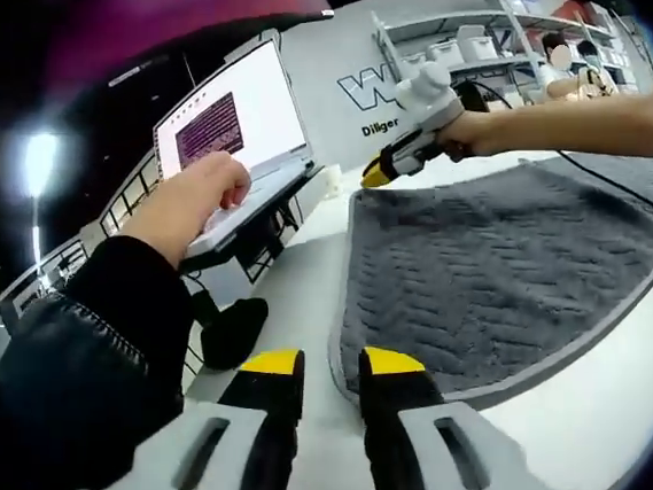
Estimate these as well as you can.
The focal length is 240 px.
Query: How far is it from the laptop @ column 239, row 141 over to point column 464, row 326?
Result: Around 386 millimetres.
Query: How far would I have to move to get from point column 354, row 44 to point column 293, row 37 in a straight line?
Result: Around 727 millimetres.
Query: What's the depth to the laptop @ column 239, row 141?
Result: Around 352 millimetres.
